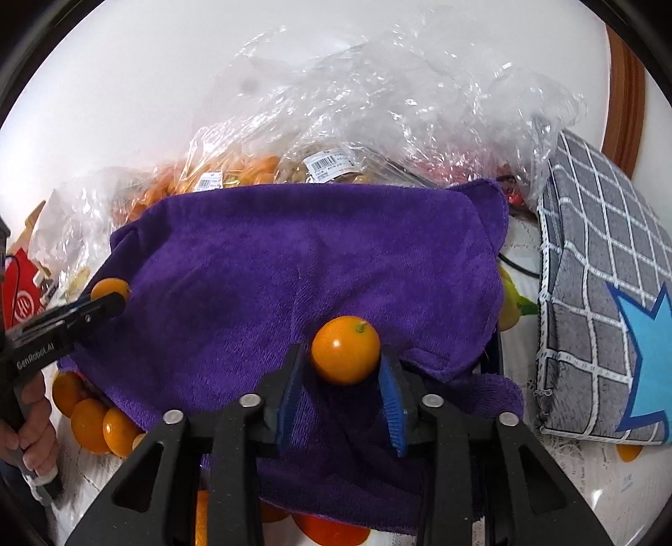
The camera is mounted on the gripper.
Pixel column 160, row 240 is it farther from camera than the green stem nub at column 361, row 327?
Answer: Yes
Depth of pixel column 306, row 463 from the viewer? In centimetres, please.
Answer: 9.5 centimetres or so.
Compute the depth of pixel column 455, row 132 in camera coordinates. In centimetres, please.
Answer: Its depth is about 19.0 centimetres.
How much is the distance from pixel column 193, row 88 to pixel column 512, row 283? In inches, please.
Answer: I get 18.8 inches.
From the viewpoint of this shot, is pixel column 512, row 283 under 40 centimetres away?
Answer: Yes
